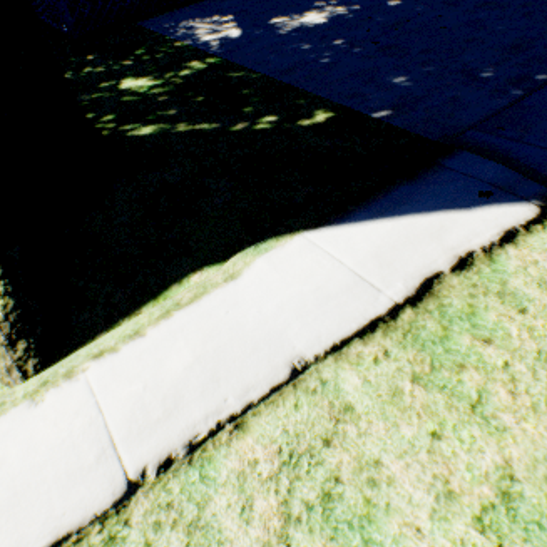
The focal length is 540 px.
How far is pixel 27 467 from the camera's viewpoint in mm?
3842

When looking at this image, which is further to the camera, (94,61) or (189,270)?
(94,61)

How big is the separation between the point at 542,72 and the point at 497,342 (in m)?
4.85

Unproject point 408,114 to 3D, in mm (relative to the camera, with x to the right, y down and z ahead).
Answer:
(1763, -2077, 6664)

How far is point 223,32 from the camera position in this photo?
427 inches

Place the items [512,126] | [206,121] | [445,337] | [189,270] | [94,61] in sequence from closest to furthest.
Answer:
[445,337]
[189,270]
[512,126]
[206,121]
[94,61]

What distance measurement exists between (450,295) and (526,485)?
4.70 feet

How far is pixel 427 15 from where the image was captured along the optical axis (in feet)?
30.8

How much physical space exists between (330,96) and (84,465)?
572 centimetres

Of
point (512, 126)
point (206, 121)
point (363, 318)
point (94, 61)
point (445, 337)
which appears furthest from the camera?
point (94, 61)

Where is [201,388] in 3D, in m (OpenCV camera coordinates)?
(-0.51, 0.78, 4.04)

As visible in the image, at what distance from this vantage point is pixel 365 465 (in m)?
3.41

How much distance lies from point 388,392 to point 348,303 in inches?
33.1

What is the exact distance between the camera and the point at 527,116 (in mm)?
6087

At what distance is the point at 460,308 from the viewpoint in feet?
13.5

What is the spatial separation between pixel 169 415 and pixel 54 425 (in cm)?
85

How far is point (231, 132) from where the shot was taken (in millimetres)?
7178

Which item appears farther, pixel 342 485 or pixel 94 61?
pixel 94 61

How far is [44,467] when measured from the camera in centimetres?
382

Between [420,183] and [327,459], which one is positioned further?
[420,183]

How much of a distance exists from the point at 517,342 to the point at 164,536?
253 centimetres

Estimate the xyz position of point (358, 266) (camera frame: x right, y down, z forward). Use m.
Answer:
(0.73, -0.09, 4.64)

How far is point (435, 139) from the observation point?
20.0 ft
